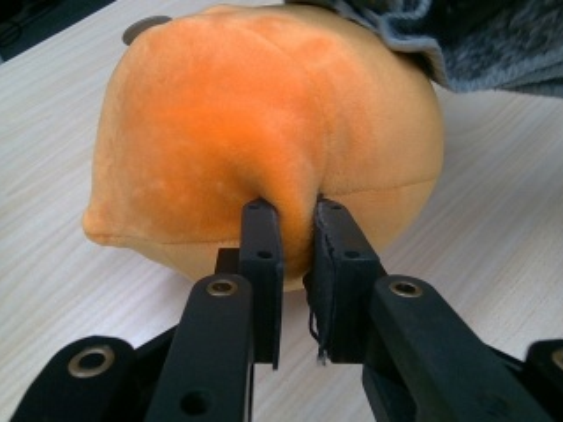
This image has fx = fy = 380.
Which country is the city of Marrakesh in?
Morocco

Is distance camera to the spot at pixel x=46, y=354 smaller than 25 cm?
yep

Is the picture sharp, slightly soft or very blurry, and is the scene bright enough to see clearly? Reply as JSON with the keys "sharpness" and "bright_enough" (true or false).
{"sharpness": "slightly soft", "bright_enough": true}

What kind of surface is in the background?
A pale wood-grain surface

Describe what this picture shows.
A black two-fingered gripper is pinching a soft orange plush object above a light wood-grain surface, with some grey-blue fabric at the top right.

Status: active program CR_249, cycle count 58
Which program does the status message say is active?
CR_249

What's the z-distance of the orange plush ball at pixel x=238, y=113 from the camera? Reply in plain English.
The depth is 9.4 cm.

